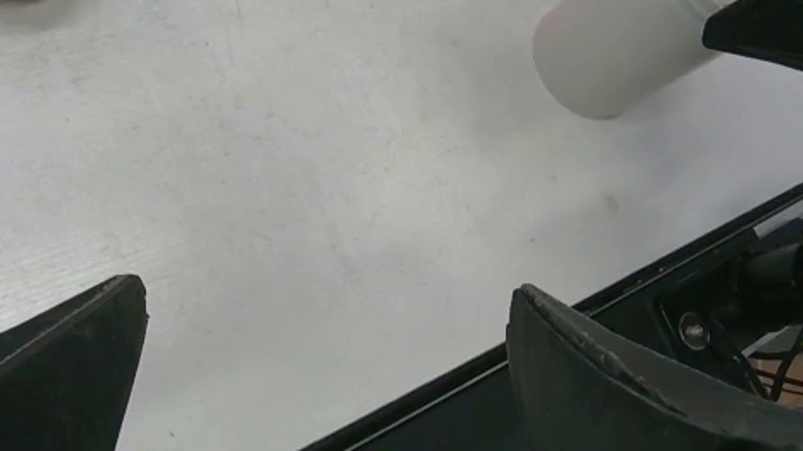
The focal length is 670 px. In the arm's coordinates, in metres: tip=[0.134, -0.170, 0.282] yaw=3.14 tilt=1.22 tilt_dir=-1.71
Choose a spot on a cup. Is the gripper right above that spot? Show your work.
Cup: at (618, 38)
Spot straight below the gripper: (186, 378)
Offset right in the image ≈ 0.273 m
Offset up in the image ≈ 0.238 m
Image right, in the arm's axes = (cos(yaw), sin(yaw)) = (cos(3.14), sin(3.14)) = (-1.000, 0.002)
Image up, in the arm's axes = (-sin(yaw), cos(yaw)) = (-0.002, -1.000)
Move = offset right × image right + offset up × image up = 0.273 × (-1.000, 0.002) + 0.238 × (-0.002, -1.000) = (-0.273, -0.237) m
Goal = tip + move = (0.134, -0.170) + (-0.273, -0.237) = (-0.139, -0.407) m
Distance to move = √((-0.273)² + (-0.237)²) = 0.362 m
Lined up (within 0.02 m)? 0.362 ≥ 0.02, so no
